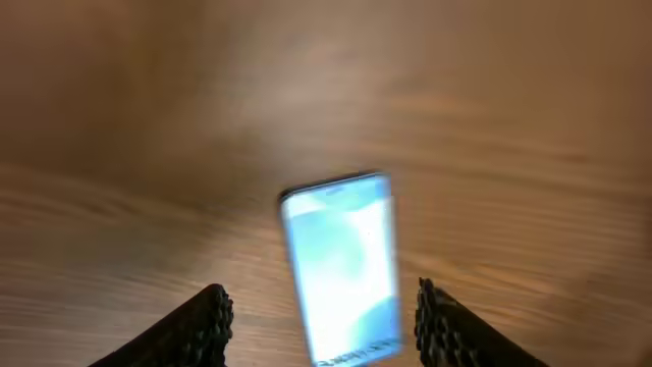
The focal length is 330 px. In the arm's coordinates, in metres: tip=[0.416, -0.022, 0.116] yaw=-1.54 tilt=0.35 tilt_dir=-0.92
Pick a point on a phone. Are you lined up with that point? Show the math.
Phone: at (336, 210)
Spot straight below the gripper: (269, 186)
Gap right in the picture ≈ 0.043 m
Gap up in the picture ≈ -0.016 m
Picture right, in the arm's axes = (cos(yaw), sin(yaw)) = (cos(-1.54), sin(-1.54)) = (0.031, -1.000)
Picture up, in the arm's axes = (-sin(yaw), cos(yaw)) = (1.000, 0.031)
Move = gap right * picture right + gap up * picture up = 0.043 * (0.031, -1.000) + (-0.016) * (1.000, 0.031) = (-0.015, -0.043) m
Target = tip + move = (0.416, -0.022) + (-0.015, -0.043) = (0.401, -0.065) m
Distance to move = sqrt((-0.015)^2 + (-0.043)^2) = 0.046 m
Lined up (within 0.02 m)? 0.046 >= 0.02, so no
